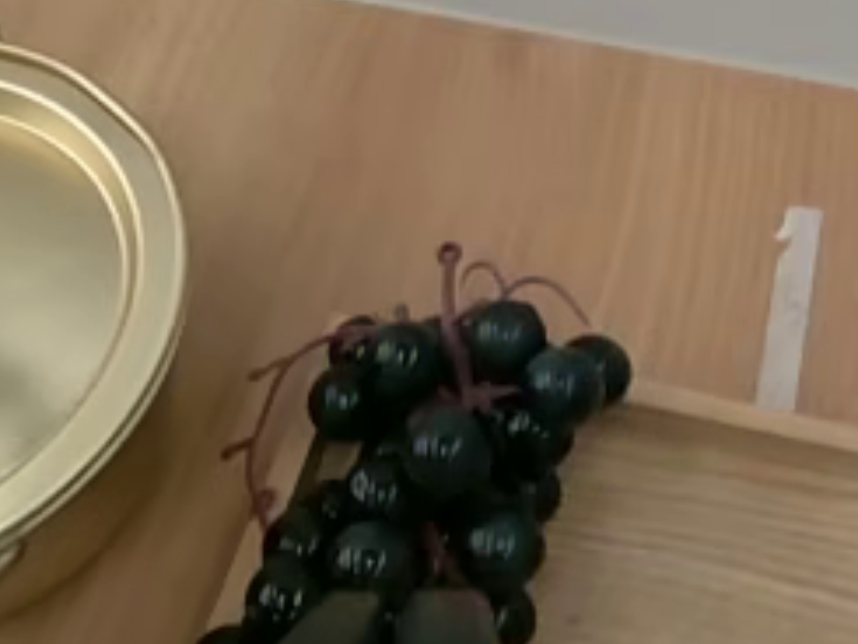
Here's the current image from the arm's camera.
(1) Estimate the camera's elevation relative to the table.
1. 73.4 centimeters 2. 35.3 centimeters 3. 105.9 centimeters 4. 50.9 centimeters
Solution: 2.
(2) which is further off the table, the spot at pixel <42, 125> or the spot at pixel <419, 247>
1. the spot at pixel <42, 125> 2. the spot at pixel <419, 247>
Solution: 1.
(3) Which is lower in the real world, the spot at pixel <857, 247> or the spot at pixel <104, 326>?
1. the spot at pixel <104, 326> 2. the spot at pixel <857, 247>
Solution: 2.
